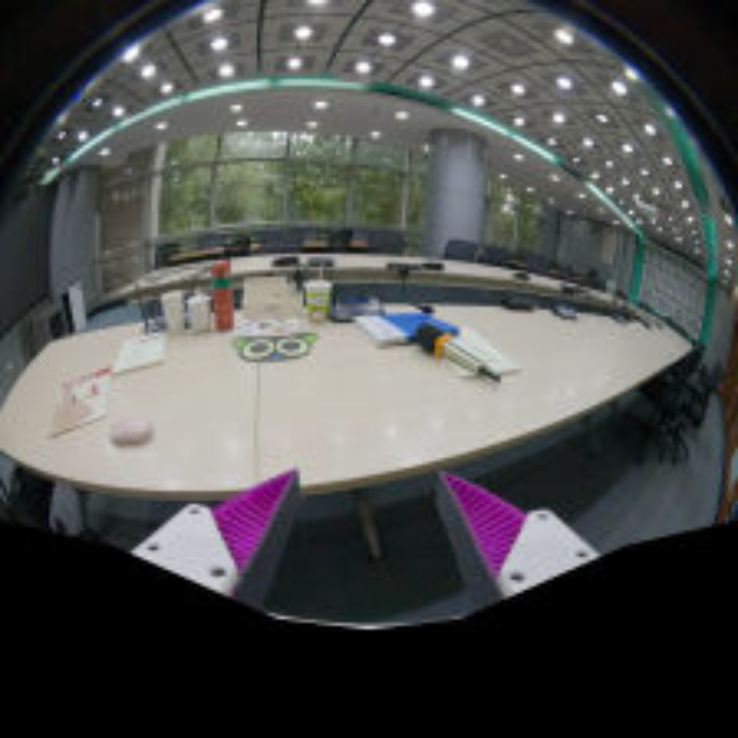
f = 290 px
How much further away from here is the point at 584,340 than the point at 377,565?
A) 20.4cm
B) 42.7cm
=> A
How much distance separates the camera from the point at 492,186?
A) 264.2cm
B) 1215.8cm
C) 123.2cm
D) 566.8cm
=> D
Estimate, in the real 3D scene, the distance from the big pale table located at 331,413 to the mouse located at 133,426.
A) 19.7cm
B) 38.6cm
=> B
